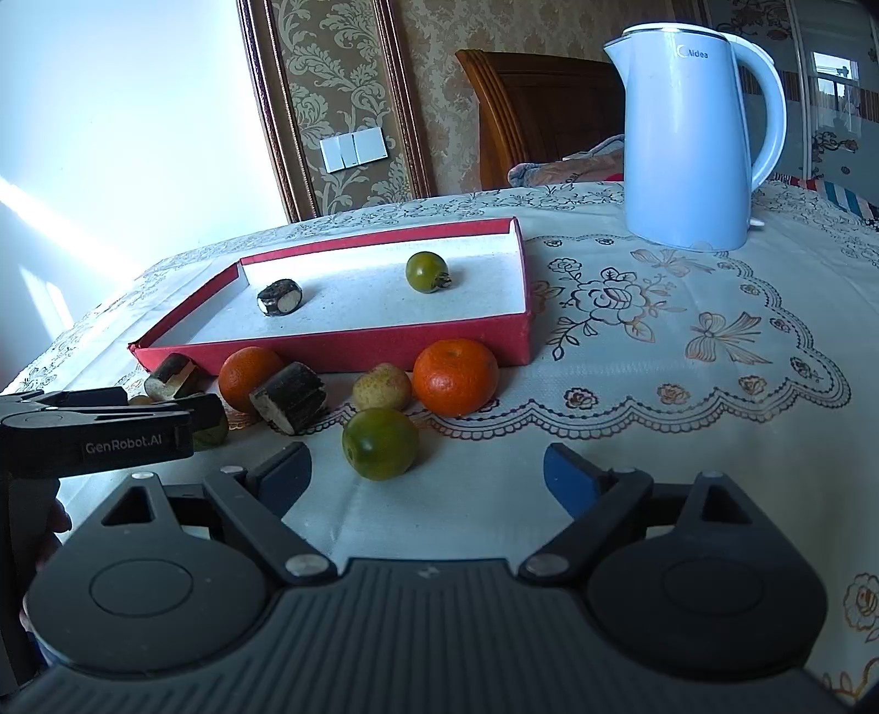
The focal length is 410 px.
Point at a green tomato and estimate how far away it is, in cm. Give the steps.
Location: (426, 268)
Edges: (406, 277), (446, 266)
Apparent span = √((446 − 406)² + (277 − 266)²) = 41 px
Actual span ≈ 3.3 cm
Distance = focal length × actual span ÷ apparent span = 410 × 3.3 ÷ 41 = 33.0 cm
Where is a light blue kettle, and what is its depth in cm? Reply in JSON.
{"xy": [691, 177], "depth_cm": 31.0}
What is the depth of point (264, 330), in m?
0.338
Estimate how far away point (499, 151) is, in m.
1.138
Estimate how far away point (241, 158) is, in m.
0.846
